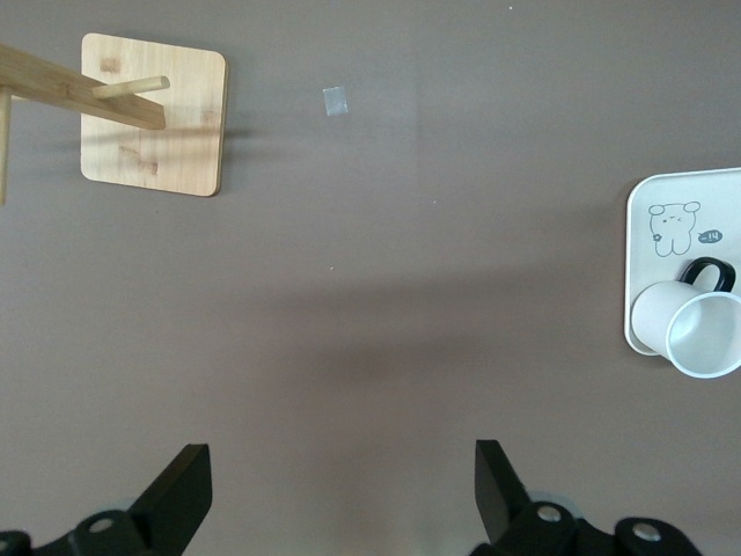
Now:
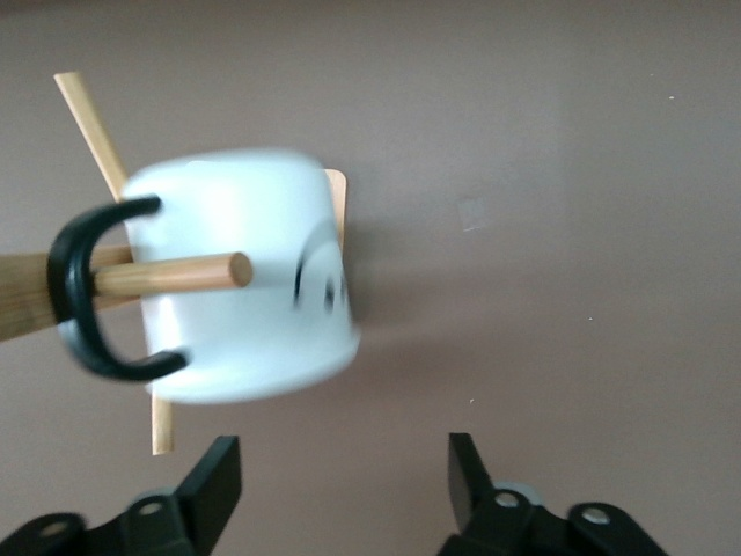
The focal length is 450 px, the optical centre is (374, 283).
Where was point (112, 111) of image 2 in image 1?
out of view
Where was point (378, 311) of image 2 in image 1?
[251, 181]
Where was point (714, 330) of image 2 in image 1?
[536, 219]
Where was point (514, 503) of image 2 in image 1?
on the gripper
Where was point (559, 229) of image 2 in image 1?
[409, 120]
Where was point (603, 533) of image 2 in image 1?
on the gripper
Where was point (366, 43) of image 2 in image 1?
out of view
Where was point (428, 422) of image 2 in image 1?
[292, 282]
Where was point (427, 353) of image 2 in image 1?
[293, 222]
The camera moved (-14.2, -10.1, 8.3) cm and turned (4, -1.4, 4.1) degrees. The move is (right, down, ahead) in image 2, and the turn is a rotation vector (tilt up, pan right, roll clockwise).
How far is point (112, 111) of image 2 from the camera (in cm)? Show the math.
In image 1: out of view, so can't triangulate
Depth ≈ 44.5 cm
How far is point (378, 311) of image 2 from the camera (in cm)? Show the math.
In image 1: (251, 181)
Lens distortion: small
With the camera's turn undone = (251, 181) rotated by (-4, 1.4, -4.1) degrees = (258, 223)
Disparity in x = 258 - 378 = -120 px
Pixels from centre = 258 - 374 = -116 px
Depth = (focal length · move right - pixels from centre · move ahead) / disparity = (450 · (-14.2) - (-116) · 8.3) / (-120) = (-6390 - (-962.8)) / (-120) = -5427.2 / (-120) = 45.2 cm
